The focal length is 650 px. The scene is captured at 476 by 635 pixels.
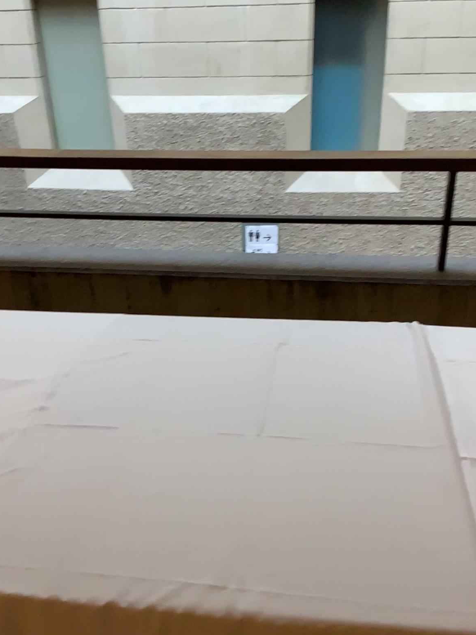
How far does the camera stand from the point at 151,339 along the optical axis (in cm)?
156

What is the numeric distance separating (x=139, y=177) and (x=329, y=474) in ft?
5.54

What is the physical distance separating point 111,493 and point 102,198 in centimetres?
167

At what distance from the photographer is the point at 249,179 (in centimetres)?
246

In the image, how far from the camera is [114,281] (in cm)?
258

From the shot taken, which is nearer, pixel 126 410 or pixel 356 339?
pixel 126 410

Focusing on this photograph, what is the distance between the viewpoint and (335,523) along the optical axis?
1.02 m

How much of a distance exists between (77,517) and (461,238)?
188 centimetres

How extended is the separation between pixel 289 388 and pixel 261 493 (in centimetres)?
31

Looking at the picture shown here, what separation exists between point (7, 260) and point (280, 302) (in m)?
1.12

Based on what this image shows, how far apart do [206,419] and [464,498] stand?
49cm

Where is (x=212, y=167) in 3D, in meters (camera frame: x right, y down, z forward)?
(-0.09, -0.56, 2.44)

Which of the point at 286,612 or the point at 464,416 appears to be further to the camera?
the point at 464,416

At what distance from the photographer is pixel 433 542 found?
984 mm

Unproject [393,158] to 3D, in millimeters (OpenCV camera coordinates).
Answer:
(565, -577, 2349)

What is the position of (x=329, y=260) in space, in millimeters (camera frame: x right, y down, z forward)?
(351, -222, 2502)

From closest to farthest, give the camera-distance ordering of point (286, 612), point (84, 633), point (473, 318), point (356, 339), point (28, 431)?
point (286, 612) → point (84, 633) → point (28, 431) → point (356, 339) → point (473, 318)

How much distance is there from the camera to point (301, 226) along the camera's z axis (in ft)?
8.16

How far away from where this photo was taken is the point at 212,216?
2512mm

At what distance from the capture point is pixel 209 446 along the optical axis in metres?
1.20

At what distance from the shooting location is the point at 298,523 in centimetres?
103

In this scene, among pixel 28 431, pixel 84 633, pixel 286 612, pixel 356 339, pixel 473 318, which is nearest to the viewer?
pixel 286 612
